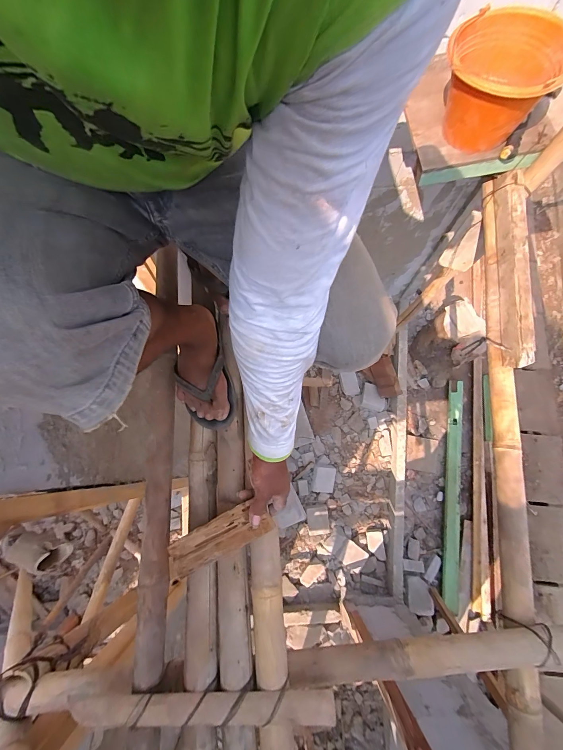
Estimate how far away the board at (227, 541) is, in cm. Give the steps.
Endpoints: (169, 572), (271, 516)
Actual size ~ 18.7 cm
Size in pixels = sqrt((271 - 169)**2 + (572 - 516)**2) = 116 px
Focal length ~ 320 px
Depth = focal length * actual size / size in pixels = 320 * 18.7 / 116 = 51.6 cm
